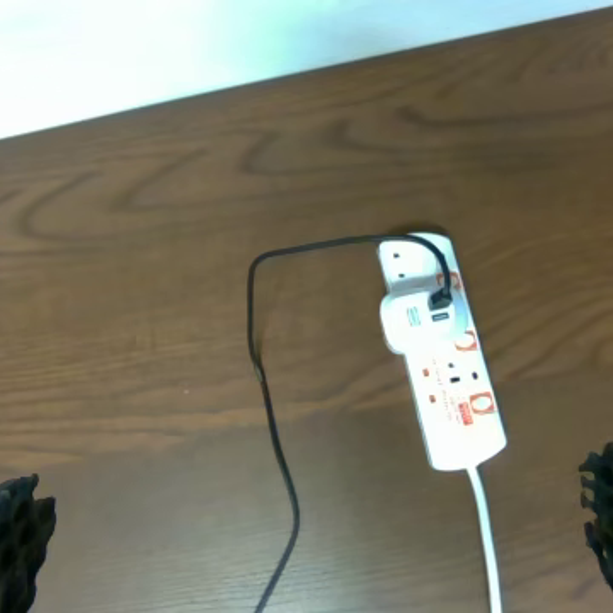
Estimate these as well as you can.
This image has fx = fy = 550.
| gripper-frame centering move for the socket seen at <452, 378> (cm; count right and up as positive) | 13.0, -17.9 |
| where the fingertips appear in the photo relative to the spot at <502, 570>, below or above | above |
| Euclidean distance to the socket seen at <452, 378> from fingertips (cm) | 39.4 |
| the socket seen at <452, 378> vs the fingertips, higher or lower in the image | higher |
